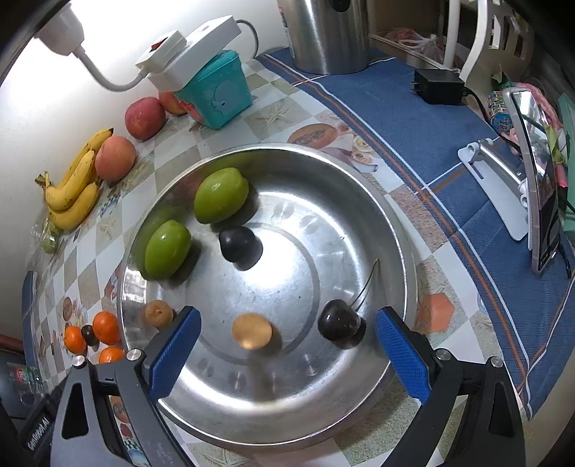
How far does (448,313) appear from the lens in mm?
124

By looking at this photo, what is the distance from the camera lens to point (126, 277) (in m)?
0.16

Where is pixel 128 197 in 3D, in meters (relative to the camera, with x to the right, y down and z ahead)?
(-0.213, -0.067, 0.236)

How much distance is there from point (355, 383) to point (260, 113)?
28.4 centimetres

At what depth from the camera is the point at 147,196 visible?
225 millimetres

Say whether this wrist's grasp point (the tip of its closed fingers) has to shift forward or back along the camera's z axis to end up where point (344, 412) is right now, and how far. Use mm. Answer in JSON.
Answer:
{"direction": "back", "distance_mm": 32}

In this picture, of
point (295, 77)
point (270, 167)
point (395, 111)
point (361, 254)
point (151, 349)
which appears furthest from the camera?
point (295, 77)

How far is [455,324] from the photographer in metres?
0.12

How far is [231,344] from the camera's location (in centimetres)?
15.3

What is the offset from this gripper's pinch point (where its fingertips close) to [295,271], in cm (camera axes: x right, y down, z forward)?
(0.6, -1.9, 3.2)

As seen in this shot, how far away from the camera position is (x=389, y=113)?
0.20m

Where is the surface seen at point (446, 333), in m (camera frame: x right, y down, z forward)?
(0.116, 0.062, 0.120)

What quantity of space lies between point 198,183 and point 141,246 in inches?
3.11

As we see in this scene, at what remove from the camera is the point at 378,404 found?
0.380ft

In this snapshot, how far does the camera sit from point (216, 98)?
0.20m

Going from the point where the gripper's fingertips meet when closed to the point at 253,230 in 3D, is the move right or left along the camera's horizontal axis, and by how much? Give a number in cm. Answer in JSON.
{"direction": "left", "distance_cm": 2.8}

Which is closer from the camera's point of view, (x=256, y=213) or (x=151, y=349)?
(x=151, y=349)

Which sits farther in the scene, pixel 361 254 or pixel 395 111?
pixel 395 111

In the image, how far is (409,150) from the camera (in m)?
0.17

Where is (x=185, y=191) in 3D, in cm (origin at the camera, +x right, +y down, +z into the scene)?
(-9.2, -5.1, 18.2)

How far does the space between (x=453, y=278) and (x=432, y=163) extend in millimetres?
109

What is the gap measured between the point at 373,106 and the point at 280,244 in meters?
0.20

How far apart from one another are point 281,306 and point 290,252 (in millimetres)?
41

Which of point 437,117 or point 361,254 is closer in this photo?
point 361,254

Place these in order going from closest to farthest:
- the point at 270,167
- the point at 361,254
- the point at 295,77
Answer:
the point at 361,254 → the point at 270,167 → the point at 295,77

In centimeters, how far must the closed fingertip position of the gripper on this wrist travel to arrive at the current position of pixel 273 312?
3.0

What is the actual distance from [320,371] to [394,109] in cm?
27.4
